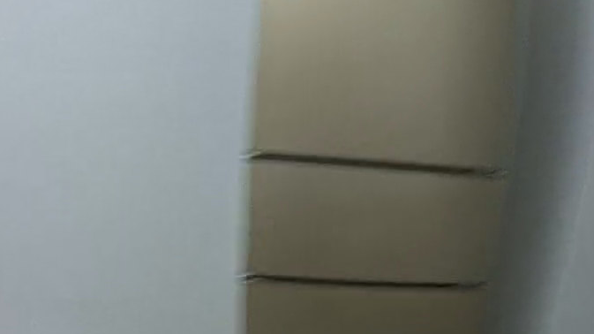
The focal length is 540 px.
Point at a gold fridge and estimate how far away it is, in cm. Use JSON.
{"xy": [387, 56], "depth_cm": 99.3}
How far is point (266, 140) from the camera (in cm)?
101.3
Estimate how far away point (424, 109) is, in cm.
102.9
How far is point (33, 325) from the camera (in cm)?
156.0
